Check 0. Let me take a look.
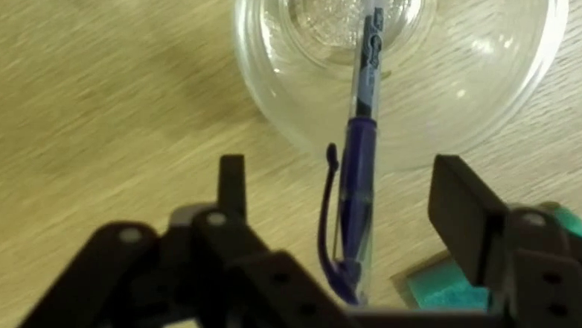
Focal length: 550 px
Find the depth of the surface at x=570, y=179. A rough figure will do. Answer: 27 cm
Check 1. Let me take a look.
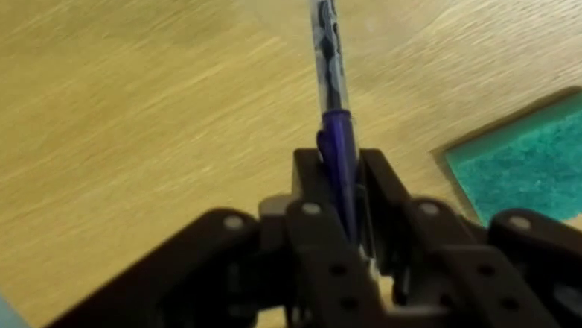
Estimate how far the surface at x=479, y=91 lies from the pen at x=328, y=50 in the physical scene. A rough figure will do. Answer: 17 cm
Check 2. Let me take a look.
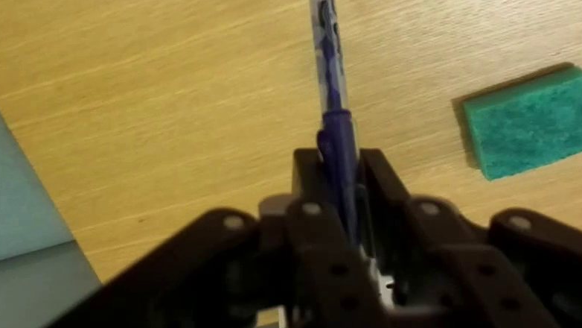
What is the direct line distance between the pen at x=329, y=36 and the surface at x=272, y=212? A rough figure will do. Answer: 6 cm
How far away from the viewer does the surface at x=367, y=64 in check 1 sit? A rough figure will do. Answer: 30 cm
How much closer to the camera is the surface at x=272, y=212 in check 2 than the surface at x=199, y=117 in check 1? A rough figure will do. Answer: 18 cm
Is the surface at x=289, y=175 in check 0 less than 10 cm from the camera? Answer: no
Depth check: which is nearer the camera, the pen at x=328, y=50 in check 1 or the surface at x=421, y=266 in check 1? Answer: the surface at x=421, y=266 in check 1
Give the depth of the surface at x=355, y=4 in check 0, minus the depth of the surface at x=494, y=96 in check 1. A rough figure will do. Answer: -9 cm
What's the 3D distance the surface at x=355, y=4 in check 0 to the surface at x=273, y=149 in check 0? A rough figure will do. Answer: 7 cm
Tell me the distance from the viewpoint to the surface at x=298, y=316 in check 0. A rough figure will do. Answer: 9 cm
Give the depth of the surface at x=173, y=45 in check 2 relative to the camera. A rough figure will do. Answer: 37 cm
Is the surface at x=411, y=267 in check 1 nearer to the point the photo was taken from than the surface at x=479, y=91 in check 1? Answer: yes
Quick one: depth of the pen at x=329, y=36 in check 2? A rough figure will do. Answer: 17 cm
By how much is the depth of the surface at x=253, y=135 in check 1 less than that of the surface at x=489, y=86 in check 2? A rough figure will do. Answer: 9 cm
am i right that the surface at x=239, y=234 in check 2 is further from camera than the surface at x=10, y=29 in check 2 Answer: no
